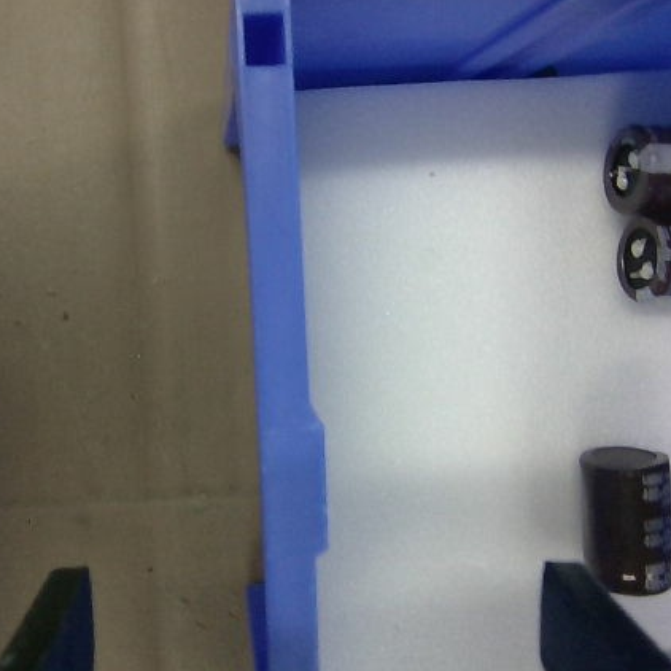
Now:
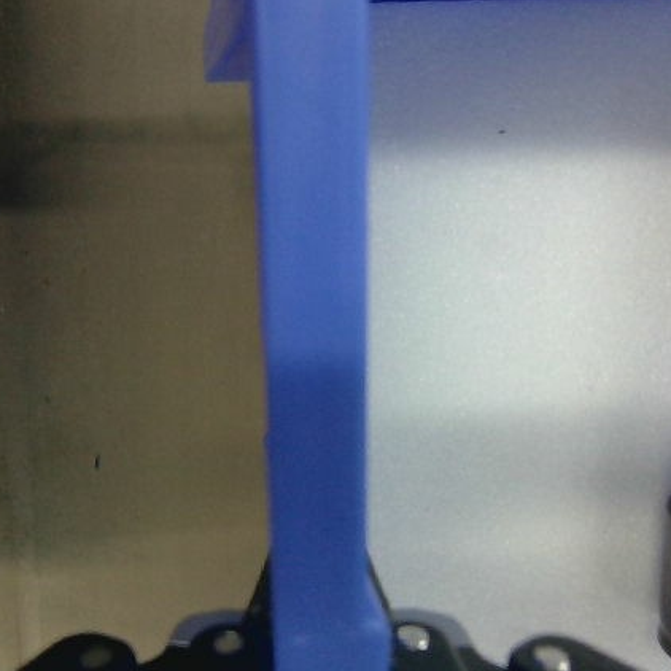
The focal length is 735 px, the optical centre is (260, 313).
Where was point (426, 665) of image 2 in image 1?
on the gripper
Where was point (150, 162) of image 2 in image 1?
hidden
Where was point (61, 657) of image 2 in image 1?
on the gripper
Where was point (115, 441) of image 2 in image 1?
out of view
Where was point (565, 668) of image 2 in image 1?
on the gripper
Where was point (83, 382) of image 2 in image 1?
out of view
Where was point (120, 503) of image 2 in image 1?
out of view
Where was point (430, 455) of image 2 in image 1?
out of view
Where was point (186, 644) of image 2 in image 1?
on the gripper
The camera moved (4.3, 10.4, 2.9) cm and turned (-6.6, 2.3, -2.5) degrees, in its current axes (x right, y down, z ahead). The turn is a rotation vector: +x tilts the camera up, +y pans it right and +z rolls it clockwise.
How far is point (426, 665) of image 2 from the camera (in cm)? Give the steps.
Same point in image 1: it moves with the camera, so can't triangulate
Depth ~ 11.6 cm
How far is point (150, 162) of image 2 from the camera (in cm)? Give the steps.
Same point in image 1: hidden, so can't triangulate
Depth ~ 28.1 cm
